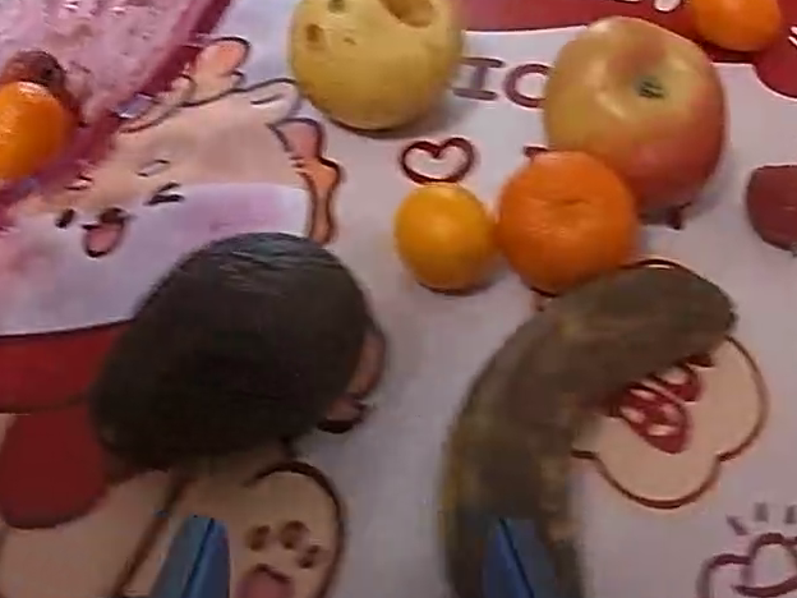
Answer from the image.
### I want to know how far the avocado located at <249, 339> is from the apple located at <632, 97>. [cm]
14.7 centimeters

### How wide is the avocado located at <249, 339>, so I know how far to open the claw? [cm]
5.4 centimeters

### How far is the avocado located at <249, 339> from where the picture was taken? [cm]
19.5 centimeters

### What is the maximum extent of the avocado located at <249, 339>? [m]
0.077 meters

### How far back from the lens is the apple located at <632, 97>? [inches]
9.3 inches

